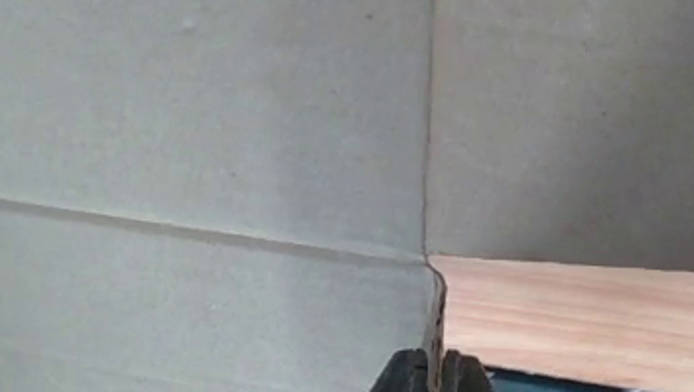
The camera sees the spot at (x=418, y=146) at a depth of 0.18 meters.
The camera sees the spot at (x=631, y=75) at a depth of 0.16 meters.
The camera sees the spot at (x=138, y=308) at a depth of 0.22 meters.
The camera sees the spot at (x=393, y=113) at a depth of 0.18 meters.
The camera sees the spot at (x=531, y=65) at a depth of 0.17 meters.
